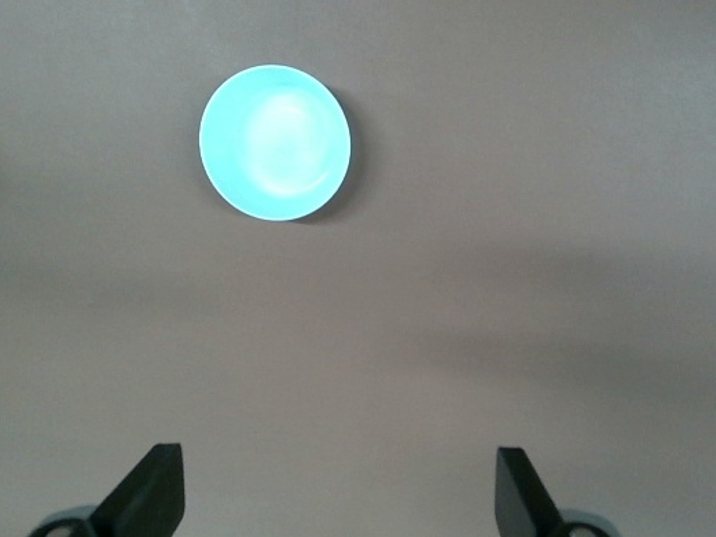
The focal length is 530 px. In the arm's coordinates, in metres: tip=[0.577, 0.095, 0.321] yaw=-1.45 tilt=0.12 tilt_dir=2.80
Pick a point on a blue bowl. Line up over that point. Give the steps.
Blue bowl: pixel (274, 129)
Going straight down, the gripper lands at: (383, 251)
Error right in the picture ≈ -0.092 m
Error up in the picture ≈ 0.108 m
Picture right, in the arm's axes = (cos(yaw), sin(yaw)) = (cos(-1.45), sin(-1.45)) = (0.121, -0.993)
Picture up, in the arm's axes = (-sin(yaw), cos(yaw)) = (0.993, 0.121)
Move = error right × picture right + error up × picture up = -0.092 × (0.121, -0.993) + 0.108 × (0.993, 0.121) = (0.096, 0.104) m
Goal = tip + move = (0.577, 0.095) + (0.096, 0.104) = (0.673, 0.199) m
Distance to move = √(0.096² + 0.104²) = 0.142 m
Lined up to begin with (within 0.02 m)? 0.142 ≥ 0.02, so no
